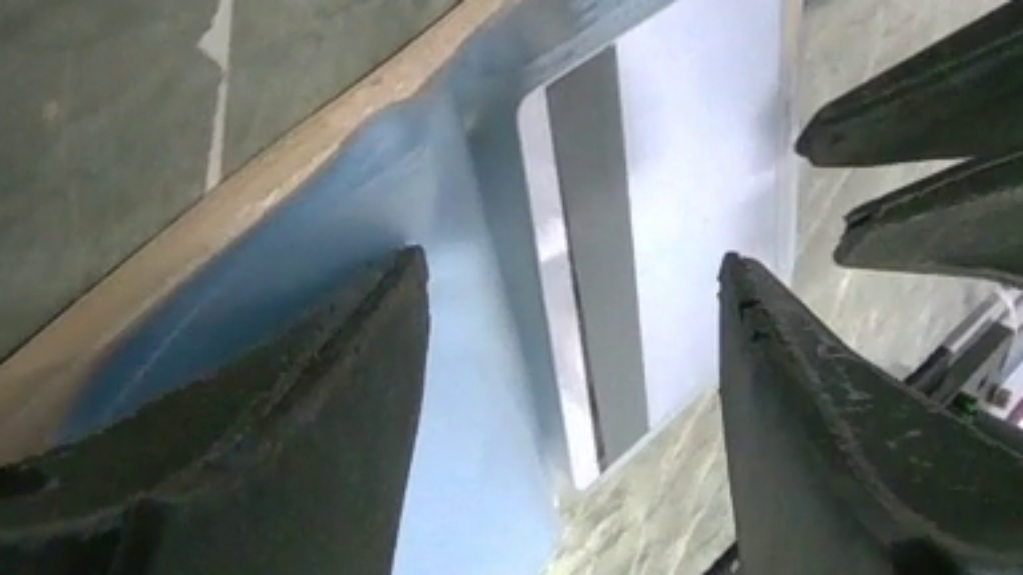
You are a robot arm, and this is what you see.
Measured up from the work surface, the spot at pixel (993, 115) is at 0.052m.
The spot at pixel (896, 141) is 0.039m above the work surface.
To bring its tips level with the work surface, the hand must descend 0.023m.
